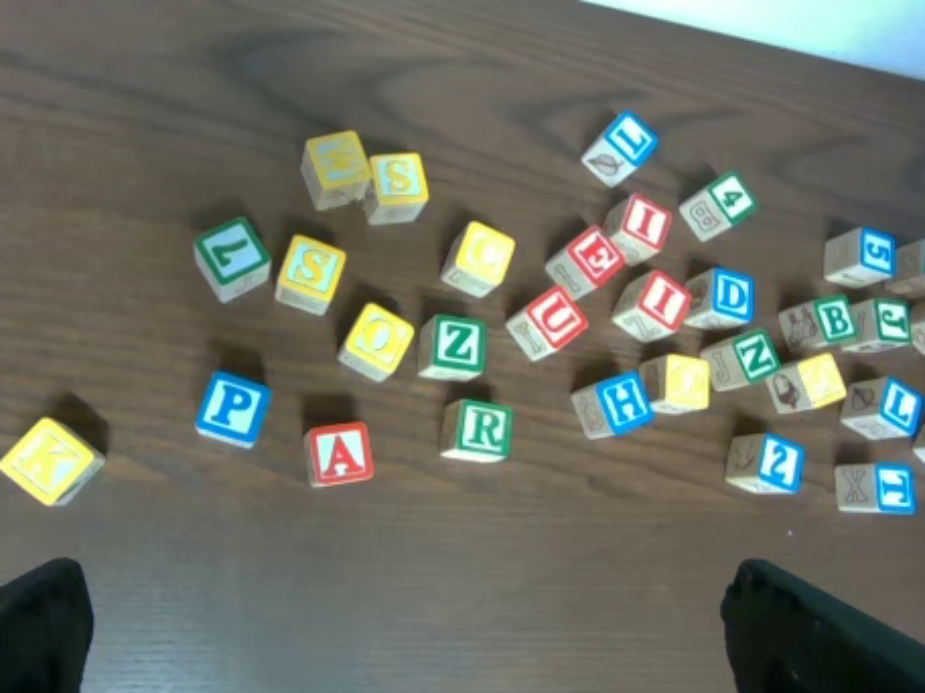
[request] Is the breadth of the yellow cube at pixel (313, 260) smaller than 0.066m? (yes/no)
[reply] Yes.
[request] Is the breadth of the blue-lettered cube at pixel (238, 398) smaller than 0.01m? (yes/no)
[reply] No.
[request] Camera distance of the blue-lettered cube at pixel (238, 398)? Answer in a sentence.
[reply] The estimated depth of the blue-lettered cube at pixel (238, 398) from the camera is 0.327m.
